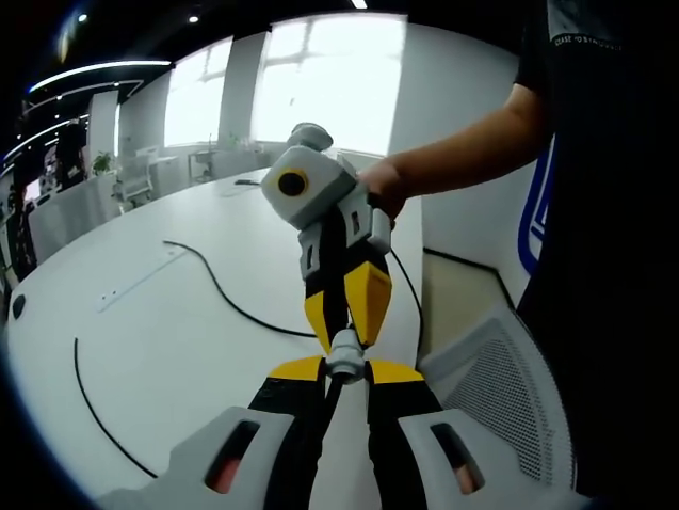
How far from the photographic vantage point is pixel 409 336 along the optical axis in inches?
14.43

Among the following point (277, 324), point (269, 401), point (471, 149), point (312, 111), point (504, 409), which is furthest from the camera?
point (312, 111)

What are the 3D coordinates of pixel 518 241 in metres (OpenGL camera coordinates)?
(1.706, 0.134, -1.653)

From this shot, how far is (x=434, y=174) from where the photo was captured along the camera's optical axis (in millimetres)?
254

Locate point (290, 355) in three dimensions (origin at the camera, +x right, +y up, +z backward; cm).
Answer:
(-7.3, -14.9, -30.5)

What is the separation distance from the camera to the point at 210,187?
3.514 feet

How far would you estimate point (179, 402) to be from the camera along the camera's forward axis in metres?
0.19

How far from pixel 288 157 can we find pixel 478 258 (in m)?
2.53

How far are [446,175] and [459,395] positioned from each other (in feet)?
0.94

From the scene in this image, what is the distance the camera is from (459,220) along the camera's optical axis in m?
2.08

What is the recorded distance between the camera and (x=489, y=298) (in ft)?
5.85

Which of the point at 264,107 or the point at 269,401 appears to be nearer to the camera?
the point at 269,401

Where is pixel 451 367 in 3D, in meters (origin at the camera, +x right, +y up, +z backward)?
(0.157, -0.158, -0.261)

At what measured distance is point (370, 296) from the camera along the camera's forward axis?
0.13 metres

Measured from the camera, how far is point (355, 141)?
2.23 meters

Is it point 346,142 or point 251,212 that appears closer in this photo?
point 251,212

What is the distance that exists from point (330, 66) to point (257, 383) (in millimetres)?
2825

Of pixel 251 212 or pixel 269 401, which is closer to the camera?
pixel 269 401

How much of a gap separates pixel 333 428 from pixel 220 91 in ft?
12.90

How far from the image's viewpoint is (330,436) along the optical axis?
8.04 inches

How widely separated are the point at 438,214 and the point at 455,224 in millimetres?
212

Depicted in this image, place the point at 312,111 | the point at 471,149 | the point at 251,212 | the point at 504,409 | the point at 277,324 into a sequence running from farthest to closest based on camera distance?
the point at 312,111 > the point at 251,212 > the point at 277,324 > the point at 471,149 > the point at 504,409

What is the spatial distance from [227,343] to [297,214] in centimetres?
24.1
